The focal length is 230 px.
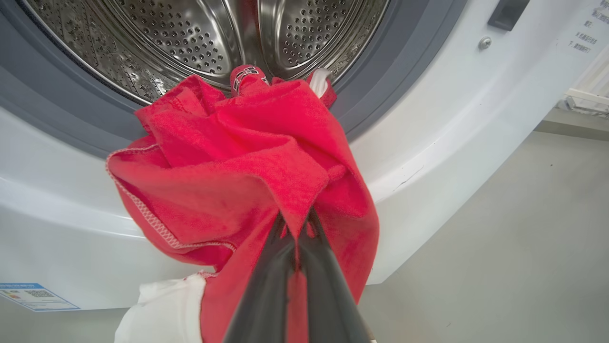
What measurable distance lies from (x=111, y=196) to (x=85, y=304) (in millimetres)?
242

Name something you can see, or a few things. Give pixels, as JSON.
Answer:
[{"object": "blue label", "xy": [33, 296]}, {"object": "red cloth", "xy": [247, 190]}]

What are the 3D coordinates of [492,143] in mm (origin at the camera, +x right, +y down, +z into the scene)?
(184, -39, 221)

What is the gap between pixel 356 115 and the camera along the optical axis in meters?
0.192

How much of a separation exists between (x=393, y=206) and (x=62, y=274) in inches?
15.44

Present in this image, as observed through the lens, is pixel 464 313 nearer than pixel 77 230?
No

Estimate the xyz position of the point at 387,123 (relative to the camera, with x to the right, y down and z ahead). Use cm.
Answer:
(7.3, -5.3, 20.4)

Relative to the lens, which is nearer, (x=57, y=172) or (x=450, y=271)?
(x=57, y=172)

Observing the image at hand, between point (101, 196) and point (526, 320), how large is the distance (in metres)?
0.756

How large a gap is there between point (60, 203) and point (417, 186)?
1.139 feet

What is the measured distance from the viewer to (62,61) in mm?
194

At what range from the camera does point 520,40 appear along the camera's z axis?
154mm

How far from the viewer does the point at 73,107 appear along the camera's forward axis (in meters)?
0.181

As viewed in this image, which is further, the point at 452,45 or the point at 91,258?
the point at 91,258

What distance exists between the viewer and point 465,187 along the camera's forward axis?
26.7cm

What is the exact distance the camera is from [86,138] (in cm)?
17.4

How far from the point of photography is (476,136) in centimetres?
21.1

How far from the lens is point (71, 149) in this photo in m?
0.172
